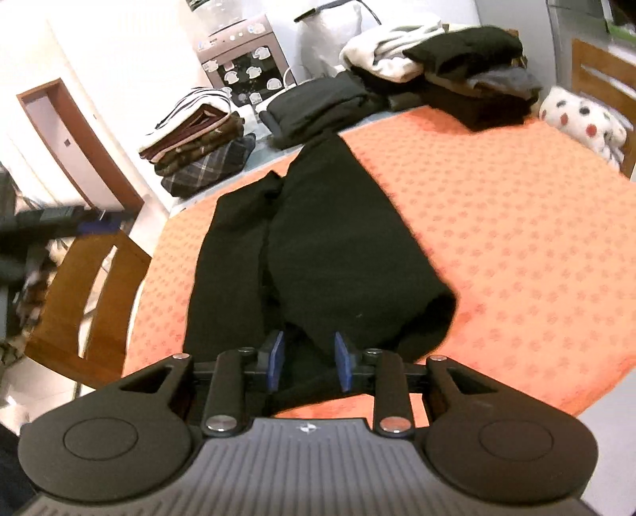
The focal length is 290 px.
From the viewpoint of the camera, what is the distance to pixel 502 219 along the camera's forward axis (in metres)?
0.28

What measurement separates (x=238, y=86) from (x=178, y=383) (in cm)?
105.7

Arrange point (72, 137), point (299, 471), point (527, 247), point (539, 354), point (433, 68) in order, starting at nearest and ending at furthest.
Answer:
1. point (299, 471)
2. point (539, 354)
3. point (527, 247)
4. point (433, 68)
5. point (72, 137)

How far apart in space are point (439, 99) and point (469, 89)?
125 mm

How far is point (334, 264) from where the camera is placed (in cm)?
29.3

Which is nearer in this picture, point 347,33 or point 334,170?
point 334,170

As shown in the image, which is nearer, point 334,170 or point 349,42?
point 334,170

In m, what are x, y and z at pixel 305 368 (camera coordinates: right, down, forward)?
(-0.002, 0.090, 0.253)

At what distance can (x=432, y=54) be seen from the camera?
0.37 meters

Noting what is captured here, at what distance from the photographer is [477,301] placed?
9.34 inches

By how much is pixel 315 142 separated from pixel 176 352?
1.245 ft

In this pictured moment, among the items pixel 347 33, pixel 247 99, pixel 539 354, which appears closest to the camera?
pixel 539 354

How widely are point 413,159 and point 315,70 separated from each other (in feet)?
2.69

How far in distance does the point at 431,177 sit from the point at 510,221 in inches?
5.37

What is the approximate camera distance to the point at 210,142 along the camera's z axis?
22.19 inches

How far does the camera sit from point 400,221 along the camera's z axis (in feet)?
1.02

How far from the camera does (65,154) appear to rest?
2.53 m

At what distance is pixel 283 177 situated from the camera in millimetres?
481

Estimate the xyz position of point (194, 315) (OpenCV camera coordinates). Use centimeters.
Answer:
(-13.3, 5.7, 32.7)

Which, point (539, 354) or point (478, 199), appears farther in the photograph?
point (478, 199)

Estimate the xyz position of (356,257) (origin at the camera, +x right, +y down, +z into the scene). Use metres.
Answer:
(0.047, -0.010, 0.287)

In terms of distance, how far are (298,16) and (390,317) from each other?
0.95 meters

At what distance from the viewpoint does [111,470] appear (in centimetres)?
3.4
